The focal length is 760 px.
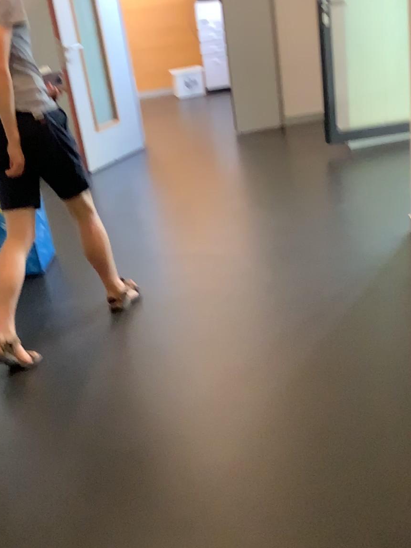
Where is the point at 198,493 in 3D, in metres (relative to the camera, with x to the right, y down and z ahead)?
(-0.02, 0.67, 2.29)

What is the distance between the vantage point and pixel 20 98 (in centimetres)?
310

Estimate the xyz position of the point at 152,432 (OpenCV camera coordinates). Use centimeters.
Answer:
(-19, 56, 264)

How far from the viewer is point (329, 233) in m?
4.24

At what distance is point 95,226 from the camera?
3485mm

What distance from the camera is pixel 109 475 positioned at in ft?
8.01

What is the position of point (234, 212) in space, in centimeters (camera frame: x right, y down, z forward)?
(18, -39, 490)

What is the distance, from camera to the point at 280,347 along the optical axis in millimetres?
3098

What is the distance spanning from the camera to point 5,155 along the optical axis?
3184mm

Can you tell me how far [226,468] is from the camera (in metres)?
2.39

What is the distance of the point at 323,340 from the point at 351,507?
41.4 inches

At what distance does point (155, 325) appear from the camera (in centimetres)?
347

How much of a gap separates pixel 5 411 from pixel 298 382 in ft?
3.76

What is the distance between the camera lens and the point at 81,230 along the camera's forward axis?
137 inches
